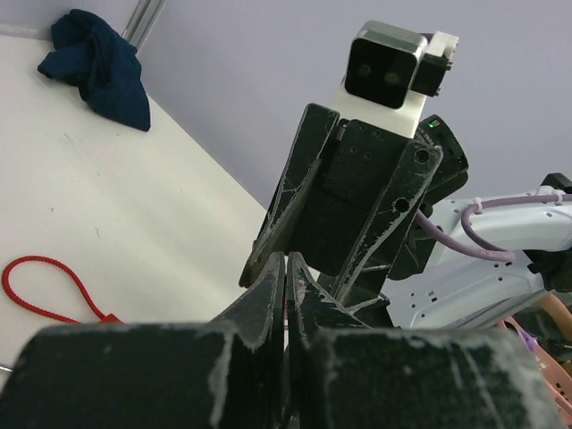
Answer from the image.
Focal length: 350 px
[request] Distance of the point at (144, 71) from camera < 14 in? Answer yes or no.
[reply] no
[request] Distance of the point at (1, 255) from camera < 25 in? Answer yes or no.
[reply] yes
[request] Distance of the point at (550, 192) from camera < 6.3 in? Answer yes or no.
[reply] no
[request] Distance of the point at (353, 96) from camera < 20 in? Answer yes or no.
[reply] yes
